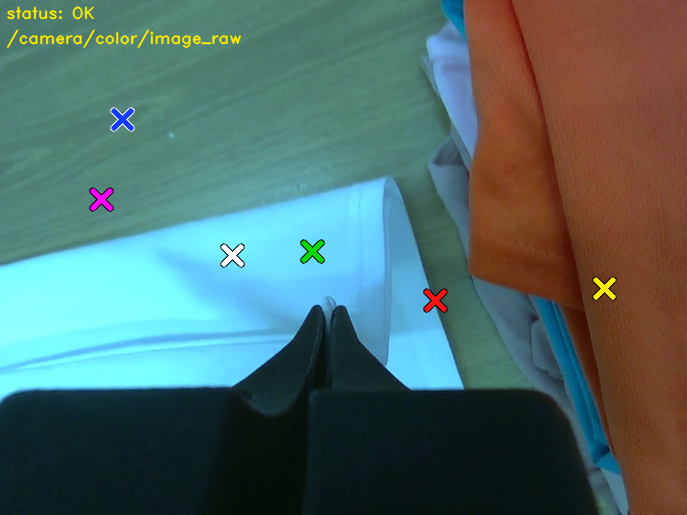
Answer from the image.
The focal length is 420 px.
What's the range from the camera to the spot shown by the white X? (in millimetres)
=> ~227 mm
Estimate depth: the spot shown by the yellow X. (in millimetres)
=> ~116 mm
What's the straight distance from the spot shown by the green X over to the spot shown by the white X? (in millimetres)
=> ~46 mm
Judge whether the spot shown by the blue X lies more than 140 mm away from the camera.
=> yes
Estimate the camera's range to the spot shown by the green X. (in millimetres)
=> ~216 mm
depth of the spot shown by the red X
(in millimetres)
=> ~219 mm
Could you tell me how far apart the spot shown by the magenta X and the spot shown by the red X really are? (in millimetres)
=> ~206 mm
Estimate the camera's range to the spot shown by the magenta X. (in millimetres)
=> ~253 mm
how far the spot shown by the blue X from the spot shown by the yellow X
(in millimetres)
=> ~254 mm
